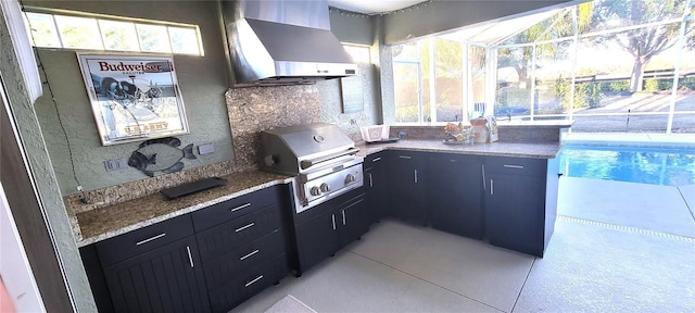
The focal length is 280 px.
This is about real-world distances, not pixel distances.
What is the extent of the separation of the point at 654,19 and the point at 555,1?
7.29m

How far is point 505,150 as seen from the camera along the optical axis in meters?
2.47

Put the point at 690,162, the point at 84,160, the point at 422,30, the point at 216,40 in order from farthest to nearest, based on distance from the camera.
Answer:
the point at 690,162 → the point at 422,30 → the point at 216,40 → the point at 84,160

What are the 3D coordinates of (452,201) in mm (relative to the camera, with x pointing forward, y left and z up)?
(2842, -1047, -450)

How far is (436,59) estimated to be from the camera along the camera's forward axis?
5.41 meters

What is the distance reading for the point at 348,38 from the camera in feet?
11.5

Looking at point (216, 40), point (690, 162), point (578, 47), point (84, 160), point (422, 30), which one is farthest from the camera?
point (578, 47)

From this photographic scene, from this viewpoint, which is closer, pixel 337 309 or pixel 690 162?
pixel 337 309

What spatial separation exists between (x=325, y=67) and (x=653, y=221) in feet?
11.4

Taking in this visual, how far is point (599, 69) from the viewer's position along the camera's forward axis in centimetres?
834

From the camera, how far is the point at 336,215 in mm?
2582

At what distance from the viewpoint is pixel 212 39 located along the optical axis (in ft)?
7.69

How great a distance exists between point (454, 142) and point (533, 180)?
0.86 meters

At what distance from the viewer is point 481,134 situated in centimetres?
290

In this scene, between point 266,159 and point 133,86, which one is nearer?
point 133,86

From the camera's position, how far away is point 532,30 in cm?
737

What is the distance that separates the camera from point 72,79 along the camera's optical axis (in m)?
1.76

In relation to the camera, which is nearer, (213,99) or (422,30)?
(213,99)

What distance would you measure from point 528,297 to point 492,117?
1.69 metres

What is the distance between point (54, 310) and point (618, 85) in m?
11.9

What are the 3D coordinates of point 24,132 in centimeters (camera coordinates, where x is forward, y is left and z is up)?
(95, 108, 8)

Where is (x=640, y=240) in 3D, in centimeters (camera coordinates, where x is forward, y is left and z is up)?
(248, -255, -73)

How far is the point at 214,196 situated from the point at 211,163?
0.59 m
